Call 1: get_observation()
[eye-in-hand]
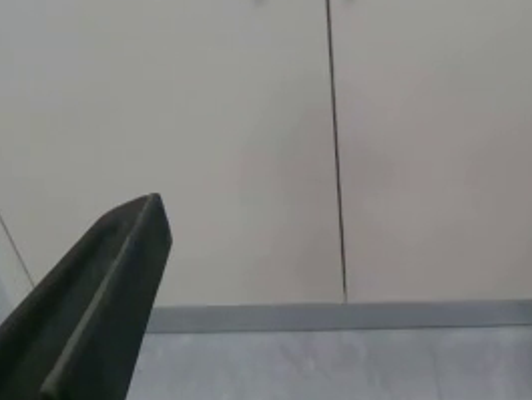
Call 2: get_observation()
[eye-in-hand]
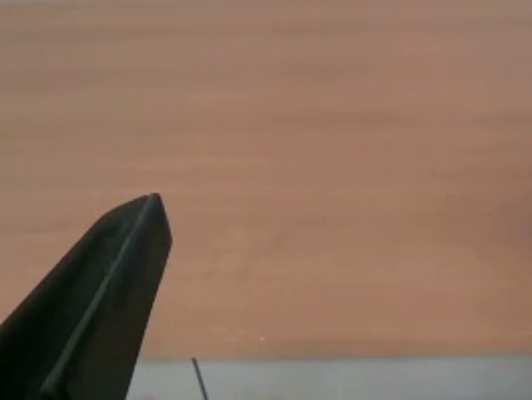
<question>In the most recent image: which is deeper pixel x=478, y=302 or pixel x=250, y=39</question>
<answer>pixel x=250, y=39</answer>
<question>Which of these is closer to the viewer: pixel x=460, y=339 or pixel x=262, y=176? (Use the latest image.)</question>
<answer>pixel x=460, y=339</answer>
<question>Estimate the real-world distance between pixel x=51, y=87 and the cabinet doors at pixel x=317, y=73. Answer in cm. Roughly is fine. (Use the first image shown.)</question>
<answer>28 centimetres</answer>
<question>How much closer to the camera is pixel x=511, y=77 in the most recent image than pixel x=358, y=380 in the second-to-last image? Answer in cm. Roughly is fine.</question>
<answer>29 centimetres</answer>
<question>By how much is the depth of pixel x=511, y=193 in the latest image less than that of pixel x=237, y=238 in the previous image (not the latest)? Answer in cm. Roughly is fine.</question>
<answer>36 centimetres</answer>
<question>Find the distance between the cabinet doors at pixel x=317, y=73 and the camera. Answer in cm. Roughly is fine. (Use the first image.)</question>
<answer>69 centimetres</answer>
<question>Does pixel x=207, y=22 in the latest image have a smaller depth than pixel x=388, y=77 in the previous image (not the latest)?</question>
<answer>no</answer>
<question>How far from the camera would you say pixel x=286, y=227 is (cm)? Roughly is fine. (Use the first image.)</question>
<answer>83 centimetres</answer>
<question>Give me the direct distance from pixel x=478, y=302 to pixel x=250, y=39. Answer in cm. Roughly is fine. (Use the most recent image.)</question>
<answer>48 centimetres</answer>
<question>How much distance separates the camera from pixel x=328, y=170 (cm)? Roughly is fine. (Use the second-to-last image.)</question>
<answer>77 centimetres</answer>
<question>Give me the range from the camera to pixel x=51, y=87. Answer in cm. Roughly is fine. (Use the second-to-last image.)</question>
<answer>73 centimetres</answer>
